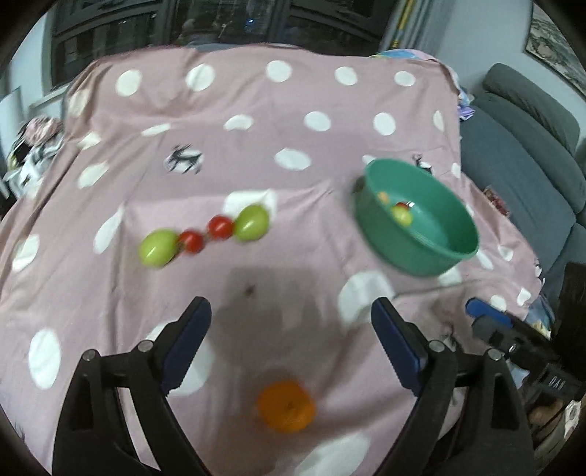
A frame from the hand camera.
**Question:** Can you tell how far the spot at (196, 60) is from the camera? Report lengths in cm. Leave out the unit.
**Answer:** 37

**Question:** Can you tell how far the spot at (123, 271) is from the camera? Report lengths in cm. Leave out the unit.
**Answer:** 18

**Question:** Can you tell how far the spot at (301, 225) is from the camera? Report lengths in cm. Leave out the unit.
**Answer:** 29

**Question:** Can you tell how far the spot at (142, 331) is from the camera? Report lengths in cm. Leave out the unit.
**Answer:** 16

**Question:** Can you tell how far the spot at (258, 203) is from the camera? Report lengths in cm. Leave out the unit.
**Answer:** 28

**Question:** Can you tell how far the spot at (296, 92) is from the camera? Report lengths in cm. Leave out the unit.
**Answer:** 50

